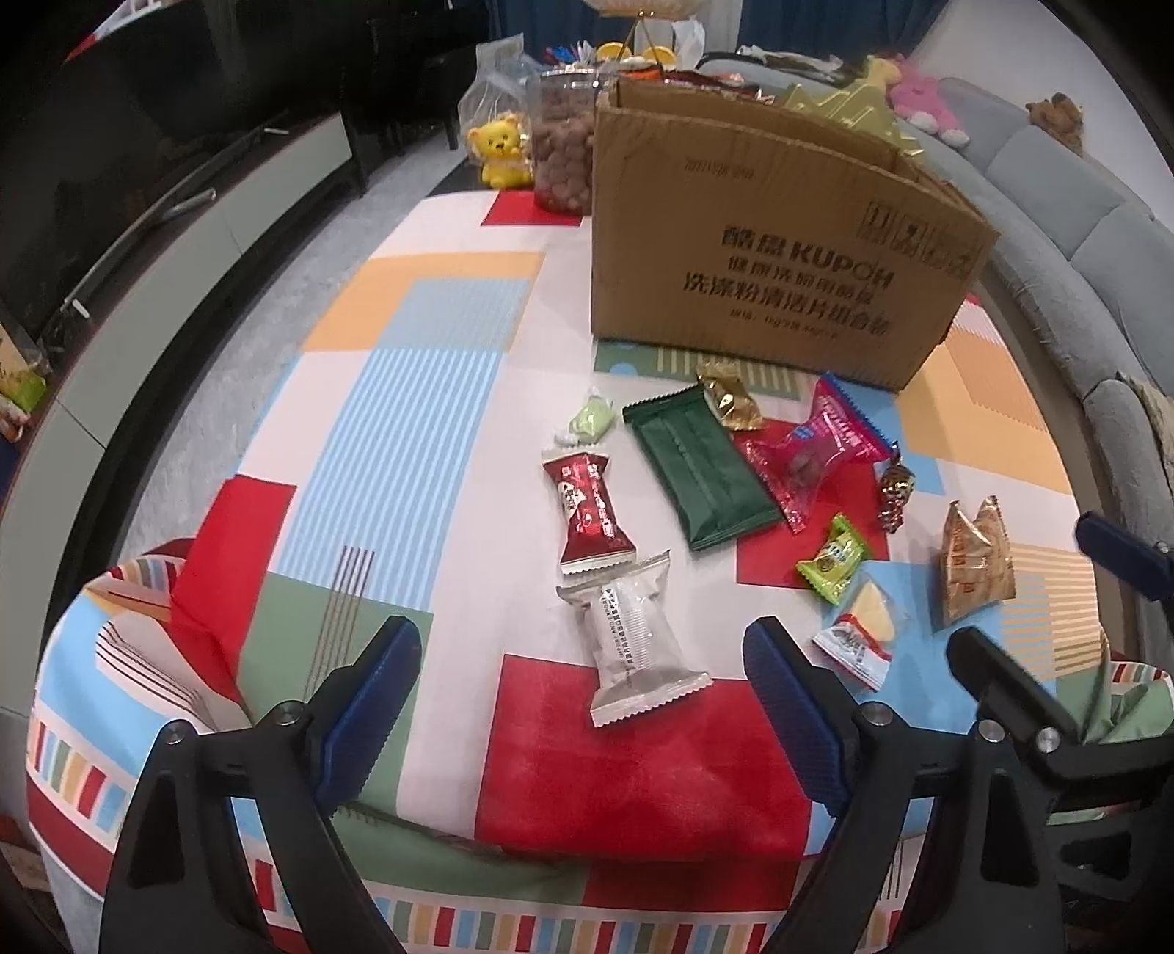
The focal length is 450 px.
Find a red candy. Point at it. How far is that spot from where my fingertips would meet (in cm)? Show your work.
Where the fingertips would meet: pixel (581, 616), depth ≈ 13.1 cm
Red candy: pixel (596, 541), depth ≈ 20.4 cm
Ahead = object depth - fingertip depth = 20.4 - 13.1 = 7.3 cm
Right of the fingertips ≈ 0.7 cm
Down from the fingertips ≈ -1.5 cm
Total distance = √(ahead² + right² + down²) = √(7.3² + 0.7² + (-1.5)²) = 7.5 cm
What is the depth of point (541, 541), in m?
0.220
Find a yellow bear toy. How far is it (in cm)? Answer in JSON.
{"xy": [495, 144], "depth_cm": 36.1}
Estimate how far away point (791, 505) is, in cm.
22.2
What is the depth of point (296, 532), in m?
0.222
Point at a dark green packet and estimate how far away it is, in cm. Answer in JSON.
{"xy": [719, 498], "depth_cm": 22.0}
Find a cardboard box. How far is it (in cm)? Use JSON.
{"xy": [756, 230], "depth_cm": 18.5}
